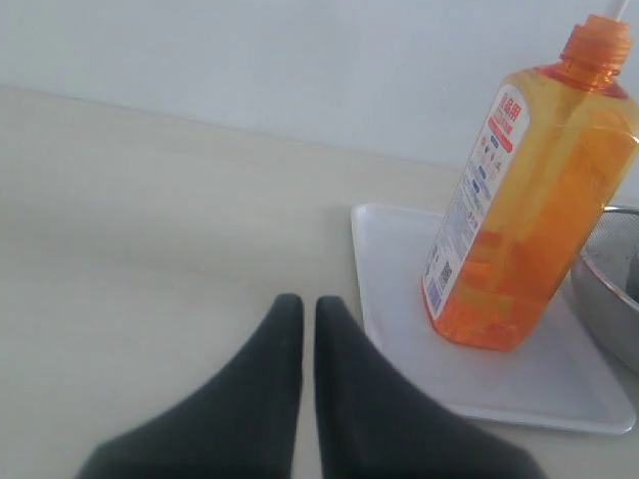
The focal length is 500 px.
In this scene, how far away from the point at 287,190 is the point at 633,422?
0.371m

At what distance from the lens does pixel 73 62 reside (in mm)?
600

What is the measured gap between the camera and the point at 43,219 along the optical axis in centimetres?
42.7

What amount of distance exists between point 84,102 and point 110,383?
1.431 feet

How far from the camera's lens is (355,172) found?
2.077ft

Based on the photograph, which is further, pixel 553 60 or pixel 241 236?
pixel 553 60

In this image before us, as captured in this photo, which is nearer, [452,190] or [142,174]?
[142,174]

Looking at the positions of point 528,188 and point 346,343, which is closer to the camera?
point 346,343

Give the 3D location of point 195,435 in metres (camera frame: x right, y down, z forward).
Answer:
(-0.014, 0.022, 0.059)

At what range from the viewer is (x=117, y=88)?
0.620 meters

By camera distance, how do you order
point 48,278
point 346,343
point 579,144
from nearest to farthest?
point 346,343 < point 579,144 < point 48,278

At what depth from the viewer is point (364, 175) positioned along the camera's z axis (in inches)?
24.82

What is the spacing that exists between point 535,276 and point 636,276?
131 millimetres

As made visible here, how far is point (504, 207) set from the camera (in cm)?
33.5

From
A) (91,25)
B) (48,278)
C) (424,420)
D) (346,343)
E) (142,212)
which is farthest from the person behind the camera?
(91,25)

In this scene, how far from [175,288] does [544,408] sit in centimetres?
29.0

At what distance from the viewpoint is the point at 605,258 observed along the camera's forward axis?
47.4 cm

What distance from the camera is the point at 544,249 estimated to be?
1.141 feet

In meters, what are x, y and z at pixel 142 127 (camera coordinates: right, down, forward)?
(-0.214, -0.136, 0.606)

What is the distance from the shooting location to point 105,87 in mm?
619

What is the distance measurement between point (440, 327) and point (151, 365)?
0.710 feet

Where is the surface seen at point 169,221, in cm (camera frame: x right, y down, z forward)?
(-13.8, -1.7, 46.2)

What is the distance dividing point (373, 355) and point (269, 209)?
1.442ft
